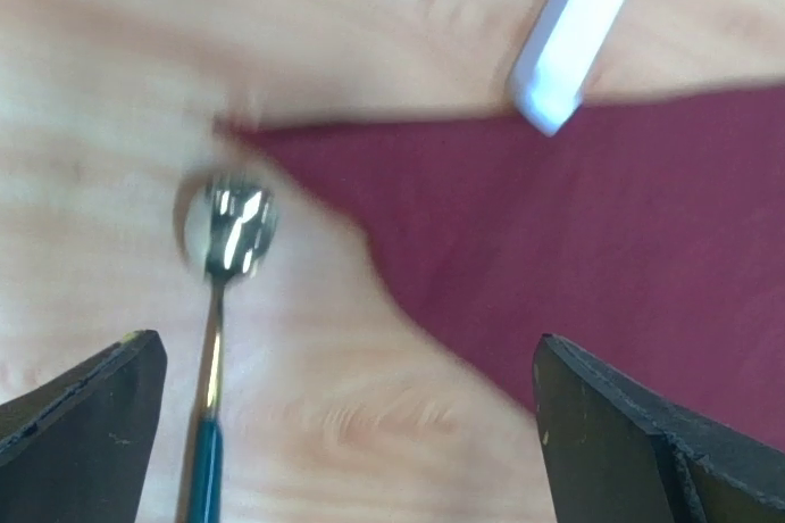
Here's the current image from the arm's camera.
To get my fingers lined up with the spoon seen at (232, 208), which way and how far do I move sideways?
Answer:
Left: 52 millimetres
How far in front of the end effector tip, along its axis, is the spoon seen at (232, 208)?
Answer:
About 140 millimetres
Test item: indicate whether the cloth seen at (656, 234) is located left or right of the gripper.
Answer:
Right
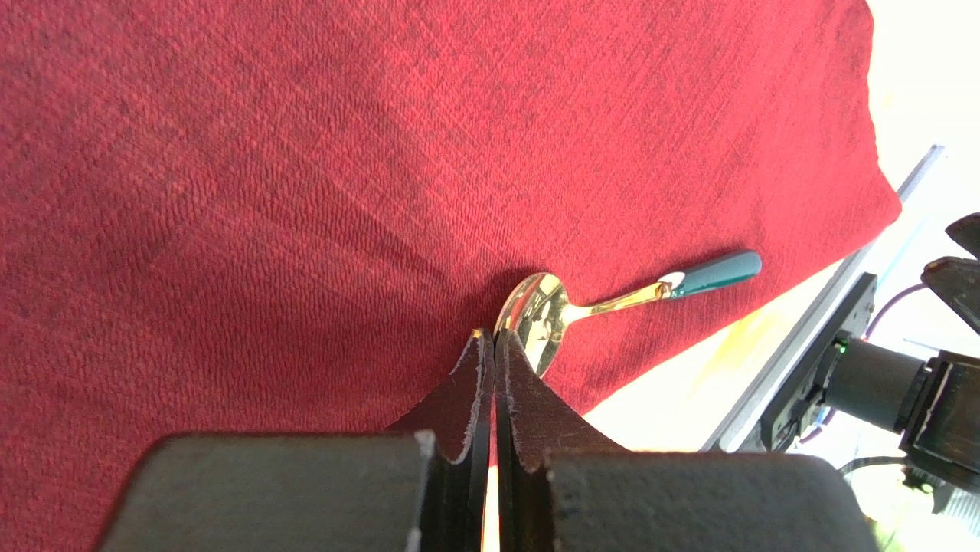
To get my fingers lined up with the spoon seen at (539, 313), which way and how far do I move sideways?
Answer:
Right: 14 millimetres
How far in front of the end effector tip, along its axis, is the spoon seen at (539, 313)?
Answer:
About 14 millimetres
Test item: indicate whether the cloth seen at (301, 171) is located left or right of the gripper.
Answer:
Left
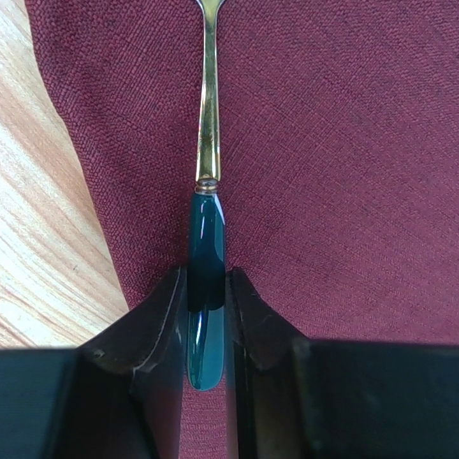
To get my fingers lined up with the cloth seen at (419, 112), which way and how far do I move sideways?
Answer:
Right: 81 millimetres
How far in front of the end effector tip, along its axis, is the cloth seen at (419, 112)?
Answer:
About 48 millimetres
